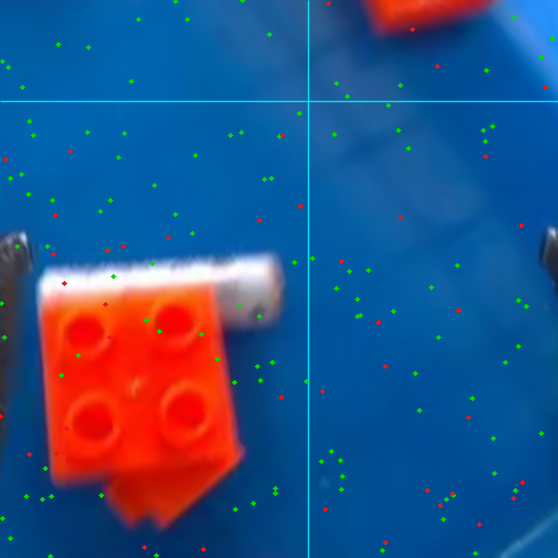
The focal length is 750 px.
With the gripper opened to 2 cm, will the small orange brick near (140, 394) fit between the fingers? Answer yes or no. no
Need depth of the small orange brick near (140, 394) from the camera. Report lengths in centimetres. 12.7
